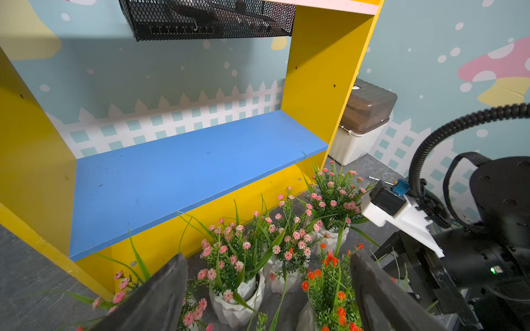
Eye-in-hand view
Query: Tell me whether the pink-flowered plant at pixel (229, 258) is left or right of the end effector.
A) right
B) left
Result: B
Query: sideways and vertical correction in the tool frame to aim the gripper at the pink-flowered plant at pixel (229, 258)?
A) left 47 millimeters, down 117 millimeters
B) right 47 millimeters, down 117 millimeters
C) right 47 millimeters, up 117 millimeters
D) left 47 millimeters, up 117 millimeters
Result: A
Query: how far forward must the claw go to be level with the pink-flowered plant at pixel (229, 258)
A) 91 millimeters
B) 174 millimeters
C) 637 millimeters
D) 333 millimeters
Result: A
